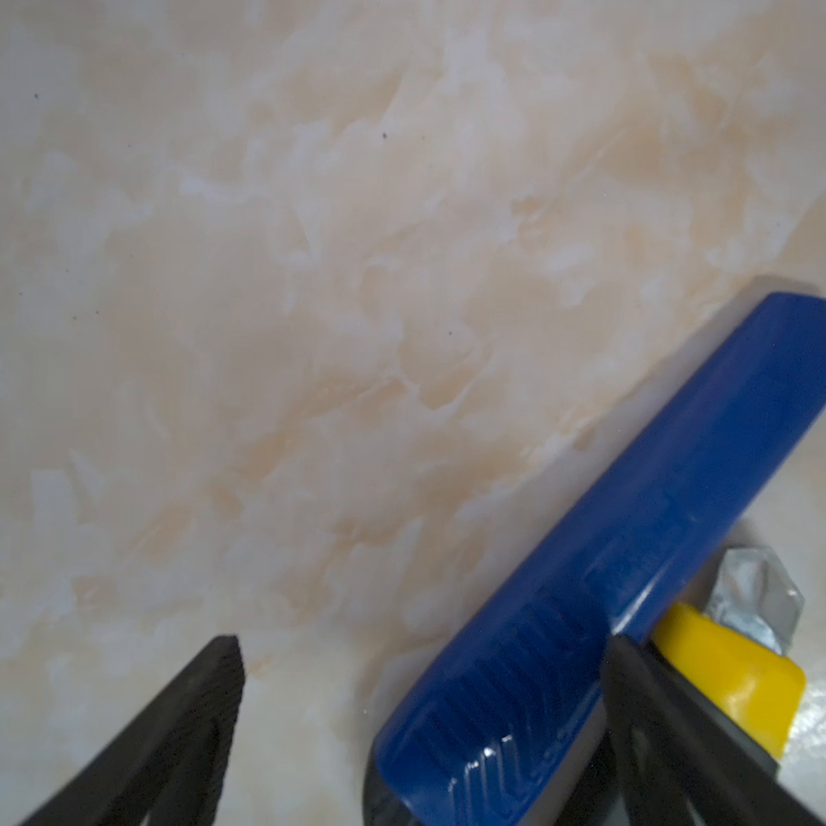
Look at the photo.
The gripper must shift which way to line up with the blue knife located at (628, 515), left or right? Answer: Looks like right.
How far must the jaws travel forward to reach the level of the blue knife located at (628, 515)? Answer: About 15 mm along the axis.
